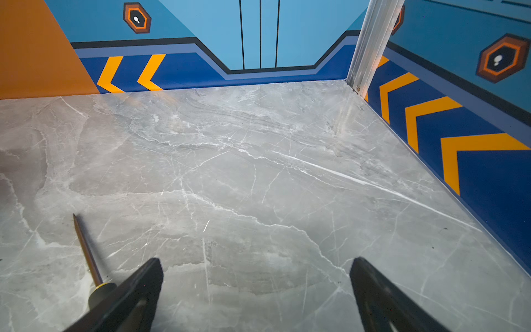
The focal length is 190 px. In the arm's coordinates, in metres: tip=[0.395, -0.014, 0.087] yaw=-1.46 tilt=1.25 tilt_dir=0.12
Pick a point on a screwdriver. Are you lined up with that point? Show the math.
Screwdriver: pixel (104, 287)
Going straight down, the gripper lands at: (259, 301)
Gap right in the image ≈ -0.119 m
Gap up in the image ≈ 0.006 m
Image right, in the arm's axes = (cos(yaw), sin(yaw)) = (cos(-1.46), sin(-1.46)) = (0.111, -0.994)
Image up, in the arm's axes = (-sin(yaw), cos(yaw)) = (0.994, 0.111)
Move = gap right × image right + gap up × image up = -0.119 × (0.111, -0.994) + 0.006 × (0.994, 0.111) = (-0.007, 0.119) m
New position = tip + move = (0.395, -0.014) + (-0.007, 0.119) = (0.388, 0.105) m
Distance to move = √((-0.007)² + 0.119²) = 0.119 m
Lined up (within 0.02 m)? 0.119 ≥ 0.02, so no
